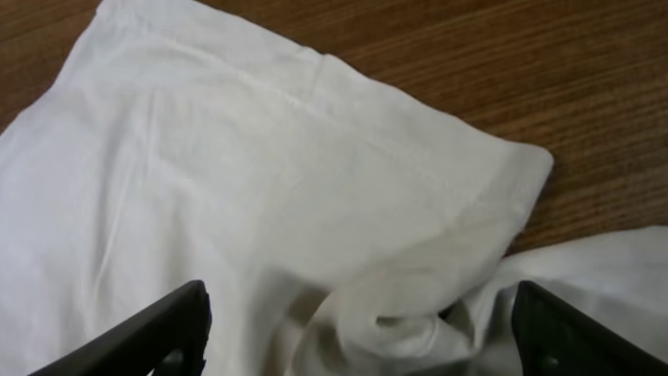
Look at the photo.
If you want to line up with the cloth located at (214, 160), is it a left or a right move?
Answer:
Left
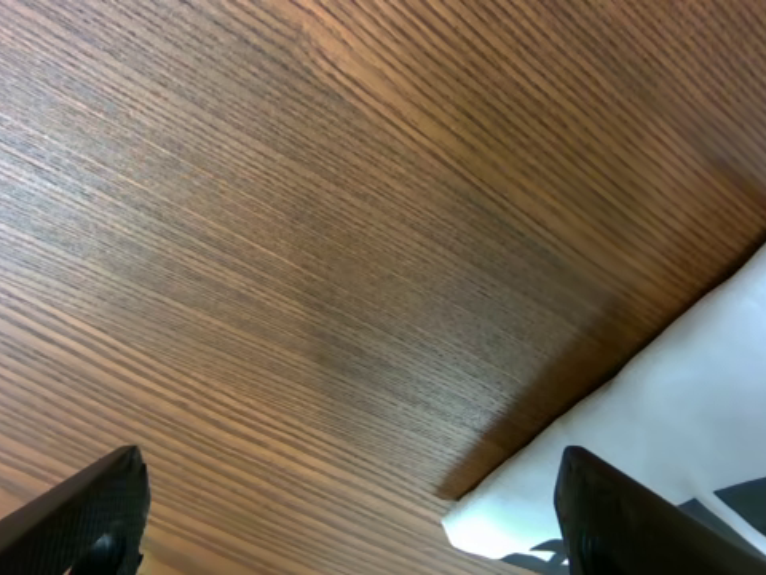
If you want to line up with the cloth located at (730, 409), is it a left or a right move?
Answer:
Right
